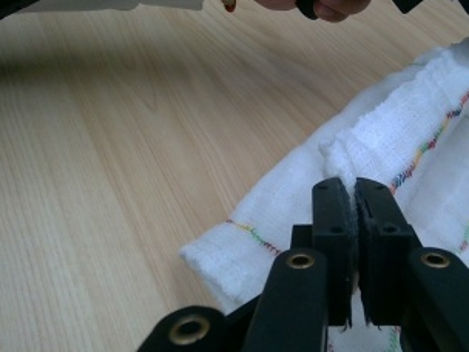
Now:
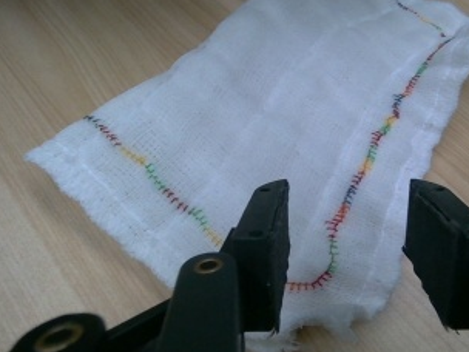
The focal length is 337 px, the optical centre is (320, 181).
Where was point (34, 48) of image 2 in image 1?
[180, 153]
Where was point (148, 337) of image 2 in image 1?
on the gripper
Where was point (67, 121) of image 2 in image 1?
[201, 223]
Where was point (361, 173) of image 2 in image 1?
hidden
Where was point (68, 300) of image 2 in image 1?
out of view
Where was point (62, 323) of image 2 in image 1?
on the gripper
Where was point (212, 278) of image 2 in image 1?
on the gripper
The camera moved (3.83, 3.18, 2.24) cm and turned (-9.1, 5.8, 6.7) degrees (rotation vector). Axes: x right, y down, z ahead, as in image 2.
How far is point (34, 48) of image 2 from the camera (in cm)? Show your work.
In image 1: (180, 153)
Lens distortion: small
Without the rotation = (180, 153) rotated by (9.1, -5.8, -6.7) degrees = (128, 115)
Disparity in x = 128 - 34 = 94 px
Pixels from centre = 128 - 320 = -192 px
Depth = (focal length * move right - pixels from centre * move ahead) / disparity = (337 * 3.83 - (-192) * 2.24) / 94 = (1290.71 - (-430.08)) / 94 = 1720.79 / 94 = 18.3 cm
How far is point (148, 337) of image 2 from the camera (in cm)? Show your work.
In image 1: it moves with the camera, so can't triangulate
Estimated depth ~ 6.2 cm
